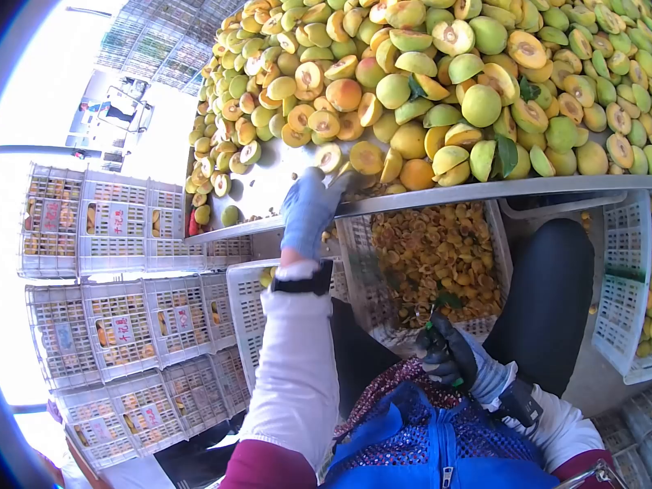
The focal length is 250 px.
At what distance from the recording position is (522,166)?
0.837 ft

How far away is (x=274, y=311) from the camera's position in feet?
1.013

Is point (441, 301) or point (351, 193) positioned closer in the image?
point (351, 193)

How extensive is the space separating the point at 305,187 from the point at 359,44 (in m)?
0.307

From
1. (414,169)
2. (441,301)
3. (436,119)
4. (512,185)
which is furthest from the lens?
(441,301)

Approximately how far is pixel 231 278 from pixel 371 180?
65.2cm

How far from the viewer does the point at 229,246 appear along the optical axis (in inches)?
42.42

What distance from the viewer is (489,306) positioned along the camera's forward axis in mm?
569

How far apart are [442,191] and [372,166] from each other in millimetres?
129

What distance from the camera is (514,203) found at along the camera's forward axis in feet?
1.292

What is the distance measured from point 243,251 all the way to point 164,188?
19.27 inches

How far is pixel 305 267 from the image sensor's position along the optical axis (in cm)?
31.4

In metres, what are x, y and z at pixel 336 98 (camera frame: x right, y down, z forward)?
(0.010, -0.238, 0.359)

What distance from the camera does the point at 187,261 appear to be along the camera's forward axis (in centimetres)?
88.2

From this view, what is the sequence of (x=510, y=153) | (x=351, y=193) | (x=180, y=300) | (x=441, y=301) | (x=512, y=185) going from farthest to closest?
(x=180, y=300) → (x=441, y=301) → (x=351, y=193) → (x=512, y=185) → (x=510, y=153)

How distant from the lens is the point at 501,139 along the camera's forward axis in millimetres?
239

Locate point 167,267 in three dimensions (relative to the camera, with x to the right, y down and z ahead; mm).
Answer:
(-599, 83, 802)

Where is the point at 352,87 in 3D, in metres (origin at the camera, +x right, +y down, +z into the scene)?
(0.035, -0.260, 0.353)

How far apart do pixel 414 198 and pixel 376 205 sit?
0.061 m

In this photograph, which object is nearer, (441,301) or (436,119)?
(436,119)

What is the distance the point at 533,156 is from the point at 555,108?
0.113 metres

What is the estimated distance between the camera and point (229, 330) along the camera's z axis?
41.48 inches

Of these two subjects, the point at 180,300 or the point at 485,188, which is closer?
the point at 485,188
